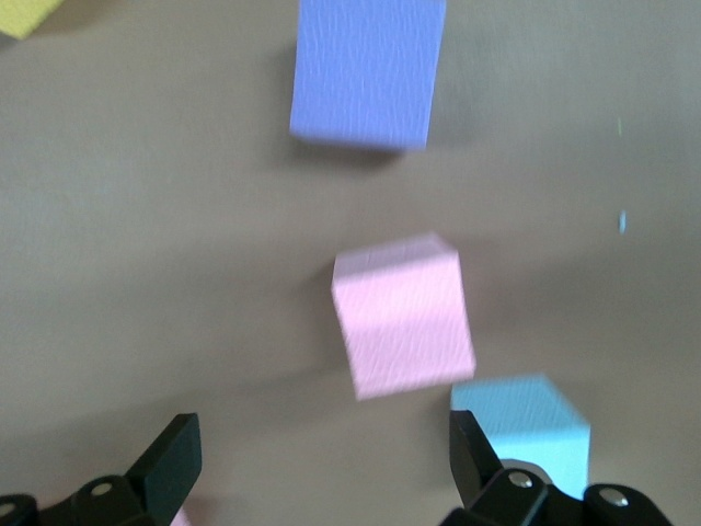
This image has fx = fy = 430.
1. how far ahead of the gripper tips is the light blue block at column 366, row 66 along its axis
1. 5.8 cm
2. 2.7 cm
2.
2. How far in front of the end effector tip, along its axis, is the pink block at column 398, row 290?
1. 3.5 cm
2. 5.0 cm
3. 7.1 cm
1.
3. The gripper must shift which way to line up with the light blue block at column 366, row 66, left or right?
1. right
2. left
1.
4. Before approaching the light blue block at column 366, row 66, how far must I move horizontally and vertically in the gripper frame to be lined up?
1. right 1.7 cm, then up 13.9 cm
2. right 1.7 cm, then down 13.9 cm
1.
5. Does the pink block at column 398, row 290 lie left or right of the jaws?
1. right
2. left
1.
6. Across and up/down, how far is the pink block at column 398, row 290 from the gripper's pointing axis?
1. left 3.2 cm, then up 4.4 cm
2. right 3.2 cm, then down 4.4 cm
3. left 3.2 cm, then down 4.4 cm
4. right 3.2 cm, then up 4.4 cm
4.
